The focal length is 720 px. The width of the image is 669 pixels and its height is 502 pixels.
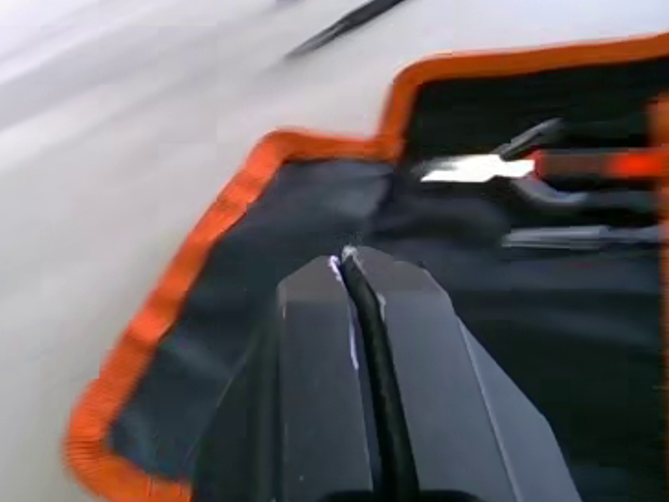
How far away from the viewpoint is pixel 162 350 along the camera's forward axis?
0.198 meters

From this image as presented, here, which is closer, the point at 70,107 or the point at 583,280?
the point at 583,280

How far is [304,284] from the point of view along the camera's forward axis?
8.3 centimetres

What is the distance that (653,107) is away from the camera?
22.2 centimetres

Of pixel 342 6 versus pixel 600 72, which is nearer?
pixel 600 72

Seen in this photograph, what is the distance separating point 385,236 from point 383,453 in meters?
0.163

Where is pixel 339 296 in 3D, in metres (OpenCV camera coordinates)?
(0.000, 0.005, 0.078)

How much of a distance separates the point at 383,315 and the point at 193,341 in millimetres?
135

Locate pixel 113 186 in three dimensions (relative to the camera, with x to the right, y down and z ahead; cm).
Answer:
(-8.9, -2.6, 28.3)

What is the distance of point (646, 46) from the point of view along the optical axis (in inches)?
9.10

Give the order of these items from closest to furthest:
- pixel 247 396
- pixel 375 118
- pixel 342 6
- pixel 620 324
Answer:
pixel 247 396
pixel 620 324
pixel 375 118
pixel 342 6

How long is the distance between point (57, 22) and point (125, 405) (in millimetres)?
338

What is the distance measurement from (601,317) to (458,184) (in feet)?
0.238

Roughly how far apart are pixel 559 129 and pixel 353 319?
0.586ft

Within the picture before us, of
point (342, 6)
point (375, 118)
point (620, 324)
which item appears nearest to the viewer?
point (620, 324)

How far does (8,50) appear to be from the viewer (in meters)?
0.431

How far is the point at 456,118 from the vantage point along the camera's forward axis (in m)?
0.255

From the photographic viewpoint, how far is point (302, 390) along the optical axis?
2.57 inches

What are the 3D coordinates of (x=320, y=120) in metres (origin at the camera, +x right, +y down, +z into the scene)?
(-0.006, -0.050, 0.276)

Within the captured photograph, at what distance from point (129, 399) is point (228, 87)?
0.566ft

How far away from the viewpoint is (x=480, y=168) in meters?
0.237

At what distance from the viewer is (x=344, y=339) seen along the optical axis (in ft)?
0.234

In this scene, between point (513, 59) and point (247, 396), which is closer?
point (247, 396)
